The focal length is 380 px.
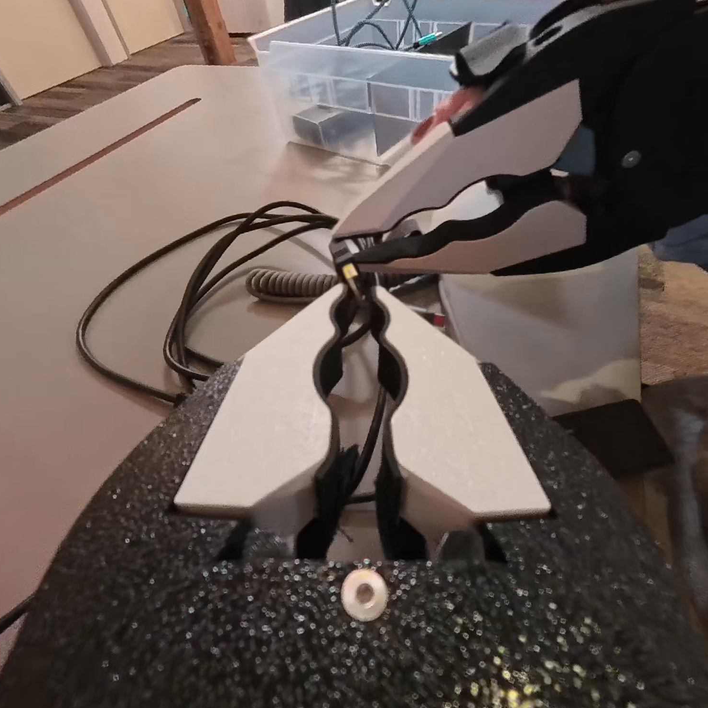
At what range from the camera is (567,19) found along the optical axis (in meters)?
0.111

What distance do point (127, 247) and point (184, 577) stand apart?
0.353m

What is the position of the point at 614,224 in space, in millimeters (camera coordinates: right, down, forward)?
(105, -53, 150)

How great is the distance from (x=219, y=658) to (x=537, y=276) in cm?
27.5

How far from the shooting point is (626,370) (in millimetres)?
213

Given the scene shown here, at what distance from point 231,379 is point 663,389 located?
37.4cm

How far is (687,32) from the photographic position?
0.341ft

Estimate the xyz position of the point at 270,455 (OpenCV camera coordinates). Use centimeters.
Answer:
(-1.6, 1.9, 7.4)

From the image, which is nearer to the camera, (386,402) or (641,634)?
(641,634)

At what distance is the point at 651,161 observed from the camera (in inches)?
5.14

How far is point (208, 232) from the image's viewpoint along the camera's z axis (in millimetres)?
338

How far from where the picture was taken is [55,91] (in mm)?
3165

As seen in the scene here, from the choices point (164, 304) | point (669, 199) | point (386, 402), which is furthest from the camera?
point (164, 304)

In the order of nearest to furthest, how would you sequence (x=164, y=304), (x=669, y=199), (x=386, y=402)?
(x=669, y=199) < (x=386, y=402) < (x=164, y=304)

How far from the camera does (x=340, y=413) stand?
216 millimetres

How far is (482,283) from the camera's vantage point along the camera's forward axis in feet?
0.872

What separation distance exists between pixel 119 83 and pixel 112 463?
420.6 cm

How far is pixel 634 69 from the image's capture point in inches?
4.37

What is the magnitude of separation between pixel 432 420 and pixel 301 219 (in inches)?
11.00

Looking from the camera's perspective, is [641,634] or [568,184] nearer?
[641,634]

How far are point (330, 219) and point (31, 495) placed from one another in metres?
0.264

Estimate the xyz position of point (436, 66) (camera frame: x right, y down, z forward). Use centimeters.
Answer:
(6.2, -21.8, 27.5)
